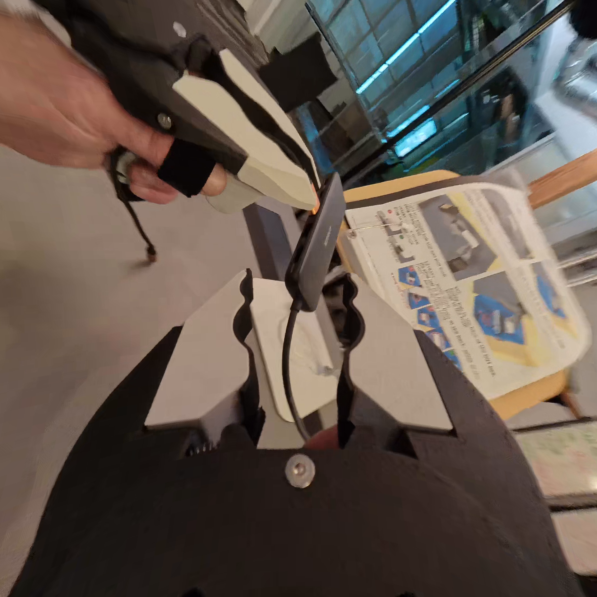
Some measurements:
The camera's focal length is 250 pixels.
- farther one between the spot at pixel x=78, y=247 and the spot at pixel x=383, y=224: The spot at pixel x=383, y=224.
- nearest pick (the spot at pixel x=323, y=16, the spot at pixel x=272, y=212): The spot at pixel x=272, y=212.
- the spot at pixel x=534, y=8 z distance from camera: 201.8cm.
- the spot at pixel x=284, y=287 depth: 46.5cm.
